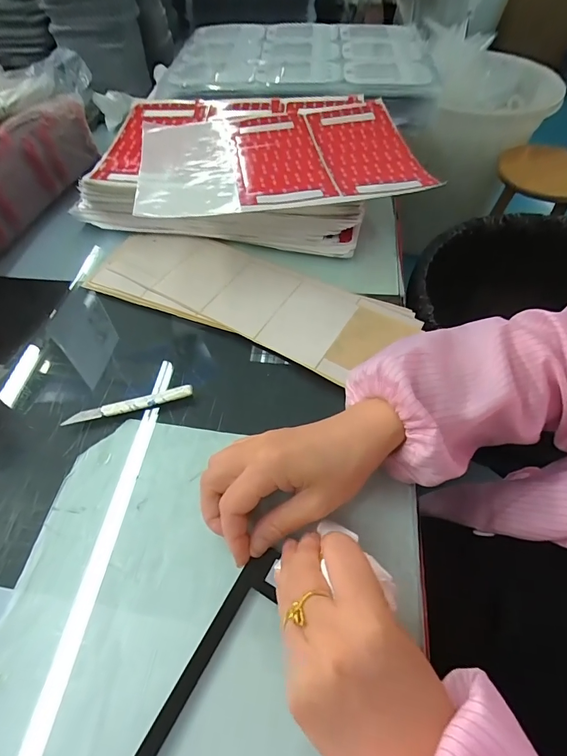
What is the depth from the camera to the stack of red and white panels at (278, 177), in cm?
49.6
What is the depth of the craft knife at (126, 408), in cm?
34.5
